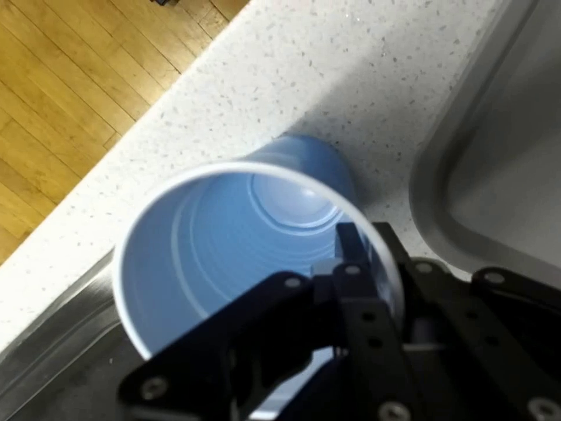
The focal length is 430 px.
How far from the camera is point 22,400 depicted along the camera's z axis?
32.9cm

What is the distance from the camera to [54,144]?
1.16m

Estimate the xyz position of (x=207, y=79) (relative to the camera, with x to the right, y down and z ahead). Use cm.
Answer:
(-3.9, -7.0, 22.8)

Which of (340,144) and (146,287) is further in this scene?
(340,144)

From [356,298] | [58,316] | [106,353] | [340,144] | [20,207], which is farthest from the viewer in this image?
[20,207]

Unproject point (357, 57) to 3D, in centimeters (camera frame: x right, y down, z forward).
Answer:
(4.0, -8.0, 22.0)

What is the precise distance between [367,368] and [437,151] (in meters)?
0.17

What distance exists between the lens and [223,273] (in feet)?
0.68

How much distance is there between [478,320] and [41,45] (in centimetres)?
123.8

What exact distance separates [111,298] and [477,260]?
232 mm

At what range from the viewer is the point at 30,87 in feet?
3.62

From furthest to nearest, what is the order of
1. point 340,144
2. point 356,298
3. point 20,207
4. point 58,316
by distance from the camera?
1. point 20,207
2. point 58,316
3. point 340,144
4. point 356,298

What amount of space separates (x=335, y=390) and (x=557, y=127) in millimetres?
214

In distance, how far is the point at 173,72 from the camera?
3.542 ft

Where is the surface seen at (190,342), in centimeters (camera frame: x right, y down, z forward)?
(-2.0, 3.0, 9.7)

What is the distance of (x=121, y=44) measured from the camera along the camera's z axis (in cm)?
105.5

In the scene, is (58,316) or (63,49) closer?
(58,316)

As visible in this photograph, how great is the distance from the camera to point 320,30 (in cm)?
21.6

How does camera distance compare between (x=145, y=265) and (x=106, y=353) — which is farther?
(x=106, y=353)

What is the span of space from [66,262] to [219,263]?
13.0 centimetres

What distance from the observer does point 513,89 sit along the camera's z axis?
0.721ft

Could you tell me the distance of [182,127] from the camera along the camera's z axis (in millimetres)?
239

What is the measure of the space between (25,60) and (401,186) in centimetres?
115.2
